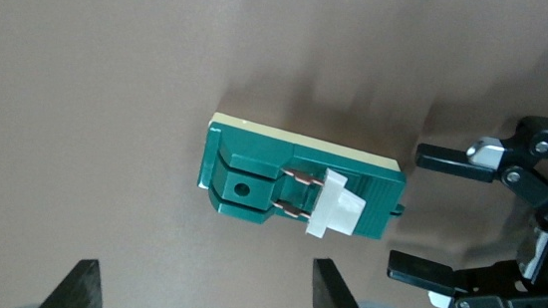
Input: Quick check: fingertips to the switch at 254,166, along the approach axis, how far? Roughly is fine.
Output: 0.05 m
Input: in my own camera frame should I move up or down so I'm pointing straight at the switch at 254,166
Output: up
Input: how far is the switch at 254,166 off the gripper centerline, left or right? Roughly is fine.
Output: right: 0.02 m
